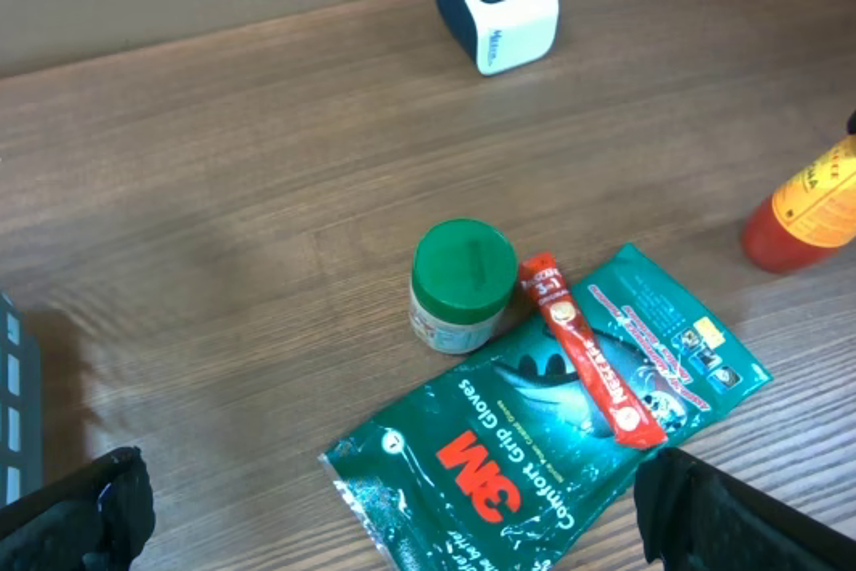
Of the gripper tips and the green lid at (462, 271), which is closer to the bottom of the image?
The gripper tips
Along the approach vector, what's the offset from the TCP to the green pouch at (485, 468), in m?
Approx. 0.180 metres
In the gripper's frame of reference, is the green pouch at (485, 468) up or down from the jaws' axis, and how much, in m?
Down: 0.178 metres
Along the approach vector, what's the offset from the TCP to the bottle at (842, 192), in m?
Approx. 0.256 metres
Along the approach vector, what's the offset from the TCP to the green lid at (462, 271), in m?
Approx. 0.226 metres
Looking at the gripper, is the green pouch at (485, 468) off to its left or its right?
Right
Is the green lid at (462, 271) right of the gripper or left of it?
Right
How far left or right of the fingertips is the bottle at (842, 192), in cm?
Right: 28.3 centimetres
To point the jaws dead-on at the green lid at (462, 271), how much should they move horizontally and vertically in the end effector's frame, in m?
Right: 0.038 metres and down: 0.060 metres
